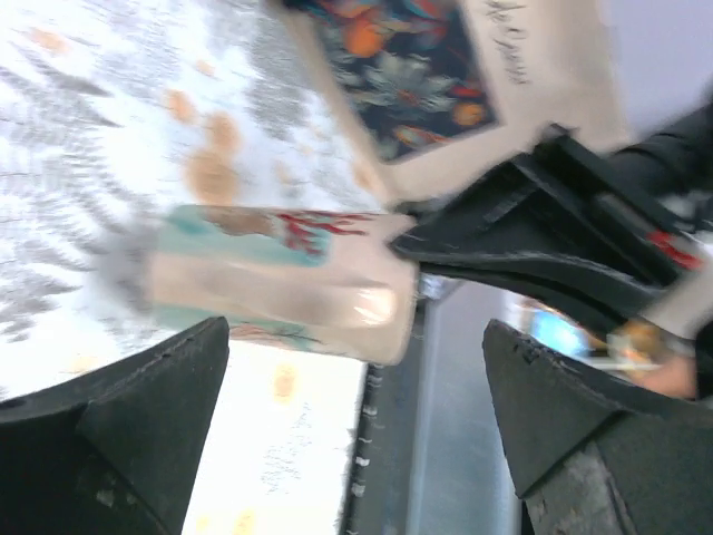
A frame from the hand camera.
Question: Camera distance of the point at (519, 480)?
A: 11.3 centimetres
B: 8.1 centimetres
C: 5.8 centimetres
Answer: A: 11.3 centimetres

Question: Camera distance of the point at (401, 187)?
A: 30.0 centimetres
B: 17.3 centimetres
C: 52.1 centimetres
D: 90.3 centimetres
Answer: C: 52.1 centimetres

Question: Camera distance of the point at (232, 321)?
A: 12.2 centimetres
B: 21.5 centimetres
C: 37.9 centimetres
Answer: B: 21.5 centimetres

Question: Camera distance of the point at (421, 373)?
A: 55.5 centimetres
B: 35.3 centimetres
Answer: A: 55.5 centimetres

Question: Camera distance of the point at (437, 418)?
A: 183.5 centimetres
B: 103.2 centimetres
C: 58.0 centimetres
D: 32.6 centimetres
Answer: C: 58.0 centimetres

Question: Camera distance of the point at (636, 421)?
A: 3.1 centimetres
B: 6.7 centimetres
C: 1.4 centimetres
Answer: B: 6.7 centimetres

Question: Measure how far the point at (326, 84) and the point at (636, 421) are from each other.
A: 188.5 centimetres
B: 44.2 centimetres
C: 91.2 centimetres
D: 389.4 centimetres
Answer: B: 44.2 centimetres

